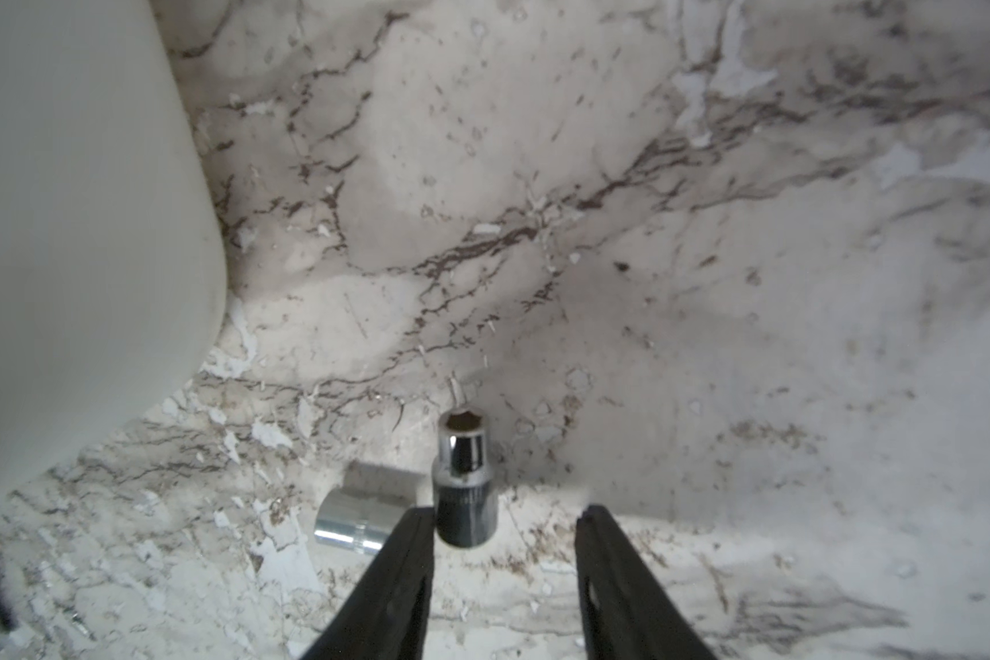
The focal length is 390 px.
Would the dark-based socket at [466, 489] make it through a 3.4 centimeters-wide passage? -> yes
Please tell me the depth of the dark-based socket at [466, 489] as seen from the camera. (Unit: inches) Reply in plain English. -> Seen from the camera, the dark-based socket at [466, 489] lies at a depth of 4 inches.
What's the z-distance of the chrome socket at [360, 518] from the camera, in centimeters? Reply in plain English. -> From where the picture was taken, the chrome socket at [360, 518] is about 10 centimeters away.
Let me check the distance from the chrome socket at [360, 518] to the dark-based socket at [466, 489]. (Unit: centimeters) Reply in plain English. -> The straight-line distance between the chrome socket at [360, 518] and the dark-based socket at [466, 489] is 3 centimeters.
